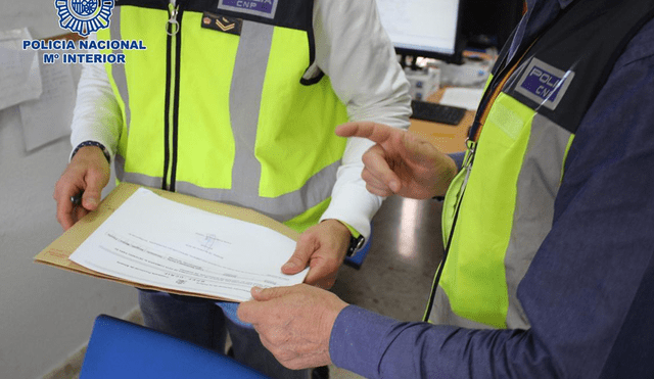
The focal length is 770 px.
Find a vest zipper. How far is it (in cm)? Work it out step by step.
Location: (469, 159)
Opposite edges: (422, 319), (534, 41)
Size in pixels = √((534 − 422)² + (319 − 41)²) = 300 px
Real size ≈ 39.0 cm
Depth = focal length × real size / size in pixels = 770 × 39.0 / 300 = 100.1 cm
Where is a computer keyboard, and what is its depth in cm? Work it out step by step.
Location: (436, 112)
Opposite edges: (411, 107), (463, 115)
Size in pixels = √((463 − 411)² + (115 − 107)²) = 53 px
Real size ≈ 13.8 cm
Depth = focal length × real size / size in pixels = 770 × 13.8 / 53 = 200.5 cm
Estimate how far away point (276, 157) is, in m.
1.212
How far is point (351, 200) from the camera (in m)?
1.185
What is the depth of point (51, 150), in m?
1.674
